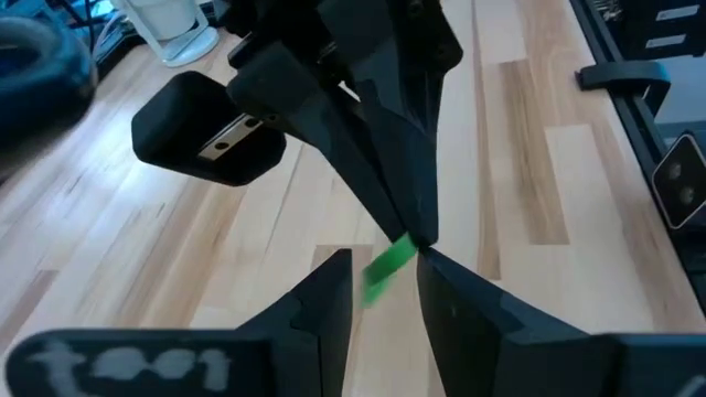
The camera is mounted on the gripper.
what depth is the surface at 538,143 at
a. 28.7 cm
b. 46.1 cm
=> a
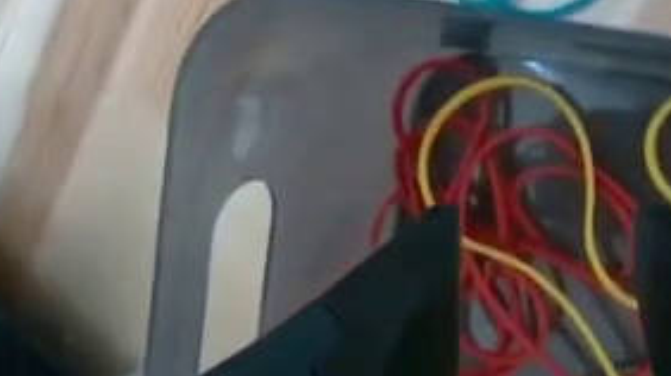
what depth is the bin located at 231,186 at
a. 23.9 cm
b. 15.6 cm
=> a
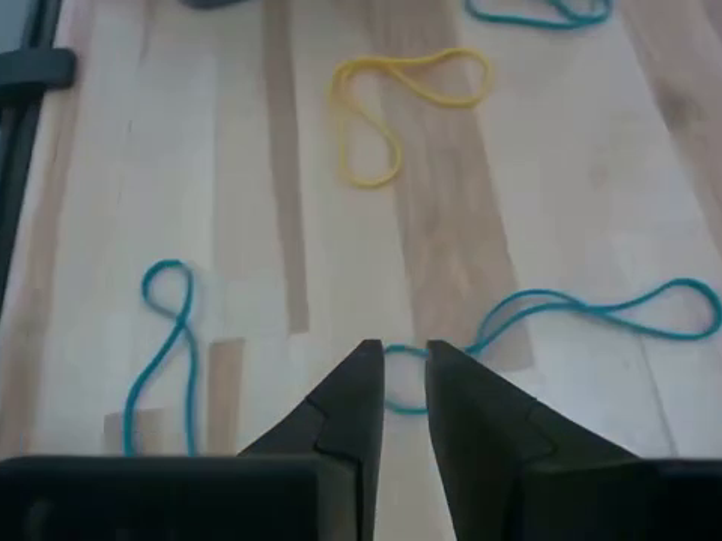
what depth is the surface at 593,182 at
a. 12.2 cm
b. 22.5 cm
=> b
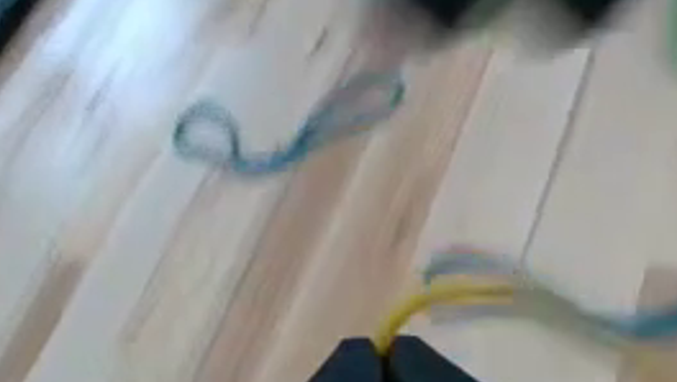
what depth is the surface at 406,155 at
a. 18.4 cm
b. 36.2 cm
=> b
